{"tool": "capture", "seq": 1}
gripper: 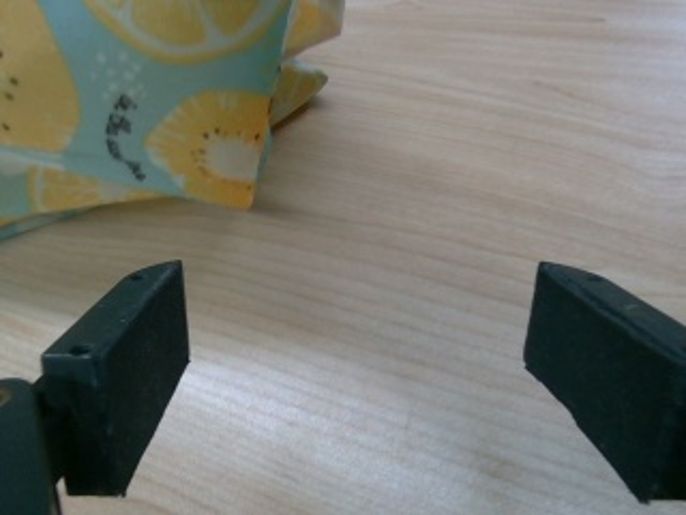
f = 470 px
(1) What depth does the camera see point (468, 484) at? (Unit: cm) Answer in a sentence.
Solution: From the lens, point (468, 484) is about 12.5 cm away.
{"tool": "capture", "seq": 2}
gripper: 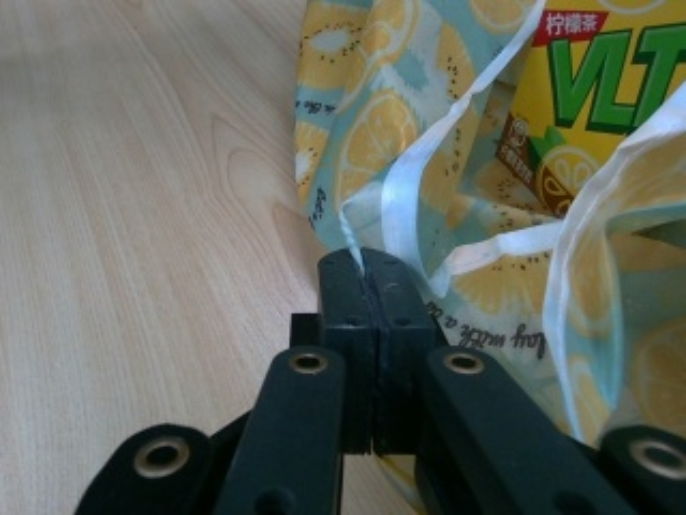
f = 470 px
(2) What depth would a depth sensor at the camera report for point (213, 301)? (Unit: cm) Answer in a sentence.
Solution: The distance between the lens and point (213, 301) is 17.9 cm.
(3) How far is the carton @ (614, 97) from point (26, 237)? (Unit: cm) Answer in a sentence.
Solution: The distance of the carton @ (614, 97) from point (26, 237) is about 23.8 cm.
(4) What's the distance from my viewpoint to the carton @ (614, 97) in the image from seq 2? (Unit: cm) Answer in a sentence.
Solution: Seen from the camera, the carton @ (614, 97) in the image from seq 2 lies at a depth of 15.6 cm.
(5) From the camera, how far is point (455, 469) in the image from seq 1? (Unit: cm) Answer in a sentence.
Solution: The distance between the lens and point (455, 469) in the image from seq 1 is 12.8 cm.
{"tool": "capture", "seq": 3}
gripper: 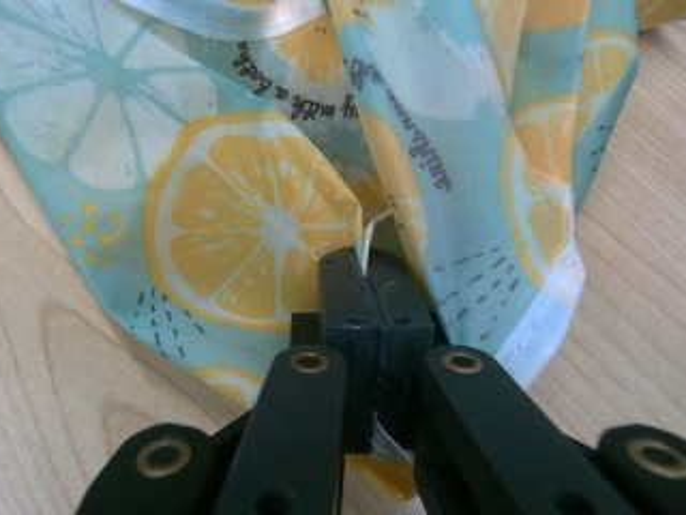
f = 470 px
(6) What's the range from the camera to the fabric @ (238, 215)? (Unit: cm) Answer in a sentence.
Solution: In camera coordinates, the fabric @ (238, 215) has a depth of 9.8 cm.
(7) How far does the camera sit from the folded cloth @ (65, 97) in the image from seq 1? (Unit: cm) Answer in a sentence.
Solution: Seen from the camera, the folded cloth @ (65, 97) in the image from seq 1 lies at a depth of 14.4 cm.
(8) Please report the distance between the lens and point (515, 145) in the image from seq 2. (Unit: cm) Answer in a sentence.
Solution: Judging by eye, point (515, 145) in the image from seq 2 is 20.1 cm from the camera.
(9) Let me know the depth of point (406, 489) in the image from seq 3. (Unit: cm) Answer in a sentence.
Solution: The distance between the camera and point (406, 489) in the image from seq 3 comes out to 8.2 cm.
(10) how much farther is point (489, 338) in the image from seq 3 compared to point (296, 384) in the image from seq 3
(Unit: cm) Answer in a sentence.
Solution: Measured from the camera, point (489, 338) in the image from seq 3 sits behind point (296, 384) in the image from seq 3 by 2.3 cm.
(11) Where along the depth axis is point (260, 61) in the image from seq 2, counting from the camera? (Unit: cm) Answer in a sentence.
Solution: Point (260, 61) in the image from seq 2 lies at roughly 26.7 cm from the camera.
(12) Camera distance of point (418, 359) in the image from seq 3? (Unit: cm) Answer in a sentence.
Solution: From where the picture was taken, point (418, 359) in the image from seq 3 is about 7.8 cm away.
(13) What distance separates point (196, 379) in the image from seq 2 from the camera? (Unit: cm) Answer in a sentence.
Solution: Point (196, 379) in the image from seq 2 sits 16.2 cm from the camera.
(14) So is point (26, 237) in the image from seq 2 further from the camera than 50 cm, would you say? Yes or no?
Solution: No
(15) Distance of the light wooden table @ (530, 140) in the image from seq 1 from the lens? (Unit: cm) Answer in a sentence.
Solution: Judging by eye, the light wooden table @ (530, 140) in the image from seq 1 is 19.5 cm from the camera.
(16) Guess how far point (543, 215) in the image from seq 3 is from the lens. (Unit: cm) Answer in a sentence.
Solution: The camera is separated from point (543, 215) in the image from seq 3 by 9.4 cm.
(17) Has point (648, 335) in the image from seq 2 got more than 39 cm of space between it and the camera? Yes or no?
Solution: No
